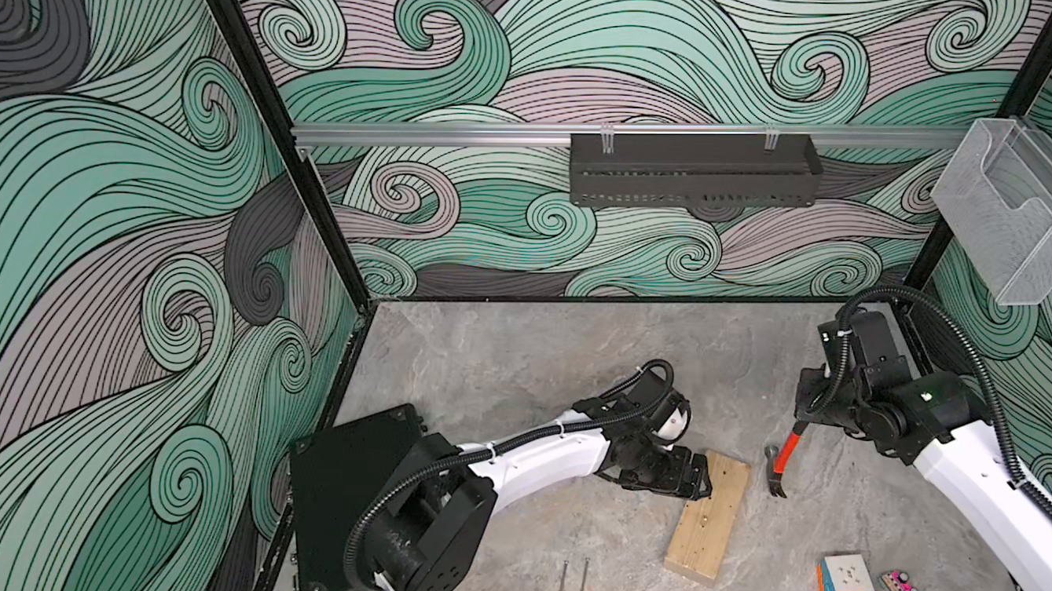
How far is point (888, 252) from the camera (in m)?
1.192
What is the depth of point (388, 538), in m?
0.497
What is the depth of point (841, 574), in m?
0.808
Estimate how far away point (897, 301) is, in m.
1.268
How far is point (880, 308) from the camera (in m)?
1.223
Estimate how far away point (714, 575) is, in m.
0.828
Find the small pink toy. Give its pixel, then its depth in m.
(896, 582), 0.830 m
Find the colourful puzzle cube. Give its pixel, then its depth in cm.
(842, 581), 80.3 cm
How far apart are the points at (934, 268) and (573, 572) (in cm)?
93.0
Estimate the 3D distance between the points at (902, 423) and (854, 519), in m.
0.479
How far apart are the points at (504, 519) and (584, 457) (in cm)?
36.3
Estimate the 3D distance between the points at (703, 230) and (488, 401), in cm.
54.6
